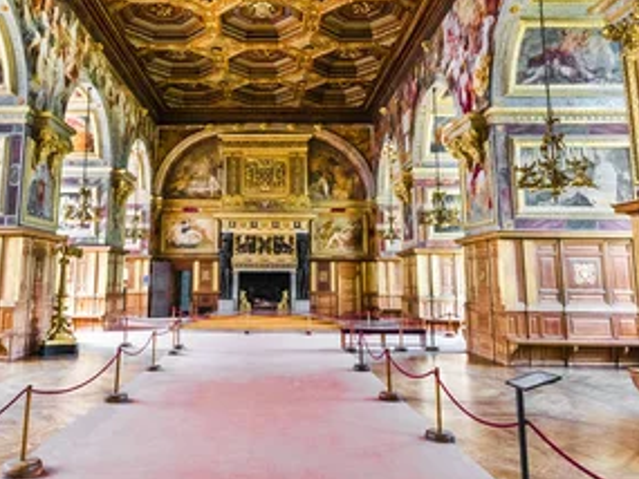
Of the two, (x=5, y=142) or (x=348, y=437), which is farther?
(x=5, y=142)

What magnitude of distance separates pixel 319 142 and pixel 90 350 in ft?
50.4

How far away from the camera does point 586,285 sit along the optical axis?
430 inches

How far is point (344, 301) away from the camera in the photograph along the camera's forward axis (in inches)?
956

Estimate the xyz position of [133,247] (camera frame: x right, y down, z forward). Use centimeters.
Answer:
(-749, 26, 2105)

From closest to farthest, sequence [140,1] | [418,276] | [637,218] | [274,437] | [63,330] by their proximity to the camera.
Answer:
[274,437] → [637,218] → [63,330] → [140,1] → [418,276]

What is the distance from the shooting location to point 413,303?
18.3 metres

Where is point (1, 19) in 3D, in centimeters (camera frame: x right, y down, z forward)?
(-590, -408, 916)

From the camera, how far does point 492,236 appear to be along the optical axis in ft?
36.3

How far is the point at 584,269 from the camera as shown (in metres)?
11.0

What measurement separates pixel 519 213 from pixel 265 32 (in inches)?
403

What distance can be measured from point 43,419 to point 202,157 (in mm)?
19703

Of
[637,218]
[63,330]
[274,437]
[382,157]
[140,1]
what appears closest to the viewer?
[274,437]

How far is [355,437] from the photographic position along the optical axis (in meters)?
5.59

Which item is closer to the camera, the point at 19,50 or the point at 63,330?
the point at 19,50

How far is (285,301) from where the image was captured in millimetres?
24818

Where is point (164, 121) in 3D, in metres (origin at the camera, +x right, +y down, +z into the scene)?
(-7.02, -5.31, 23.44)

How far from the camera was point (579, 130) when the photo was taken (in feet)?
36.3

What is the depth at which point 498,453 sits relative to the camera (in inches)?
206

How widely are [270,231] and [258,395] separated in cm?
1693

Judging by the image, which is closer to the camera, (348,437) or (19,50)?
(348,437)

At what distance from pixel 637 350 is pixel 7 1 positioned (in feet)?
42.7

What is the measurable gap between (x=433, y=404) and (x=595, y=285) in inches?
209
